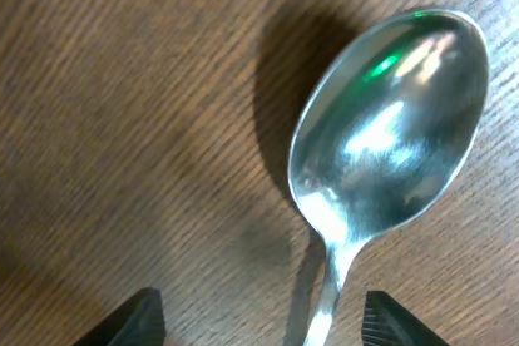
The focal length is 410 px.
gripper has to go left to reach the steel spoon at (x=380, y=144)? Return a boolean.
False

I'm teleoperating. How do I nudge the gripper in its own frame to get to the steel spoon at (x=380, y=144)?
Right 29 mm / up 35 mm / forward 17 mm

